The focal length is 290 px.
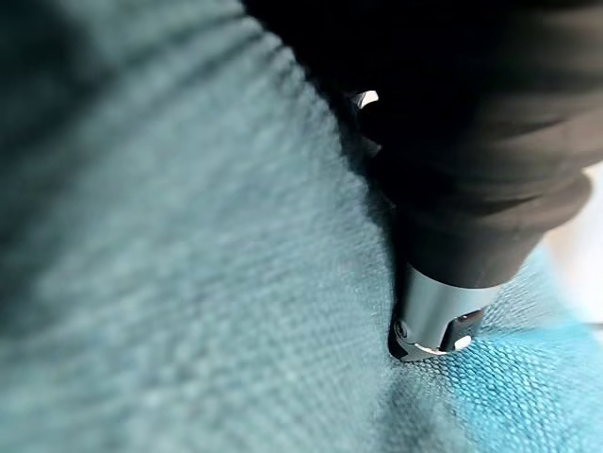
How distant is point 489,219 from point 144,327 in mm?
74

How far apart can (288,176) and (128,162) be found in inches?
1.74

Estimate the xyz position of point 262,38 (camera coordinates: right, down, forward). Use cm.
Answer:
(-1.2, -5.5, 8.0)

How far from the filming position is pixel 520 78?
66 mm

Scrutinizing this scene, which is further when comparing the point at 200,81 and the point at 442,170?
the point at 200,81

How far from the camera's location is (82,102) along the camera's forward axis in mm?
69

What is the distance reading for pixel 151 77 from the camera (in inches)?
3.19

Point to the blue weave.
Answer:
(189, 282)

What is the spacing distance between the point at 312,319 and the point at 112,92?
0.07m

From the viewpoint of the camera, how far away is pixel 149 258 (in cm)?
7.3

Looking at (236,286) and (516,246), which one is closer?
(236,286)

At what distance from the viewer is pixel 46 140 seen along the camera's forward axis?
0.06 metres

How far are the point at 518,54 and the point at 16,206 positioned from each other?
11.0 centimetres

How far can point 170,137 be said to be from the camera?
84 mm

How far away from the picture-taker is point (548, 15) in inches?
1.44

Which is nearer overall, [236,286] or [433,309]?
[236,286]

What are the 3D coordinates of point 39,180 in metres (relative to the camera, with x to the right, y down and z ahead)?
(-0.057, -0.013, 0.063)

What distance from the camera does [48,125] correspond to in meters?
0.07
